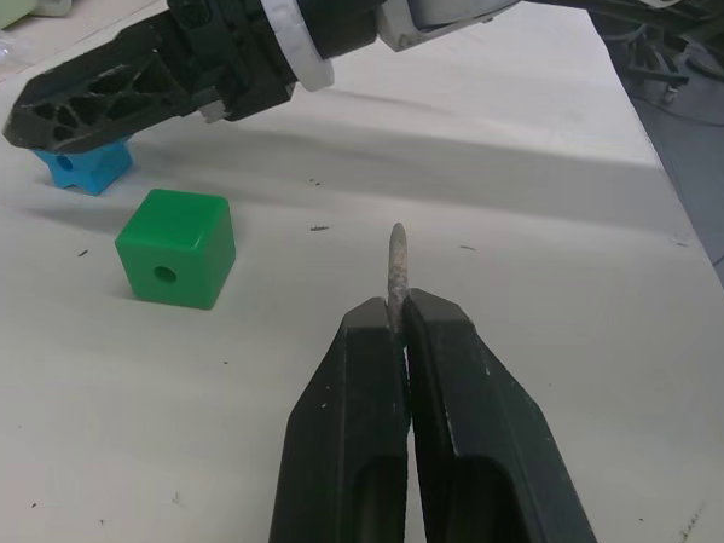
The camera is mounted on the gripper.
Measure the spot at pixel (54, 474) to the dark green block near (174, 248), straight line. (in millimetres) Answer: 69 millimetres.
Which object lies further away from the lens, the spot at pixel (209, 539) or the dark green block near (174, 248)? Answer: The dark green block near (174, 248).
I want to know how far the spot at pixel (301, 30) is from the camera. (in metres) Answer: 0.158 metres.
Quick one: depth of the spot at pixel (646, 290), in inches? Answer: 7.5 inches.
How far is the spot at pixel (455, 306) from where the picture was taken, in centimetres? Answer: 8.6 centimetres.
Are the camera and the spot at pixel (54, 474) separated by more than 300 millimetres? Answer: No.
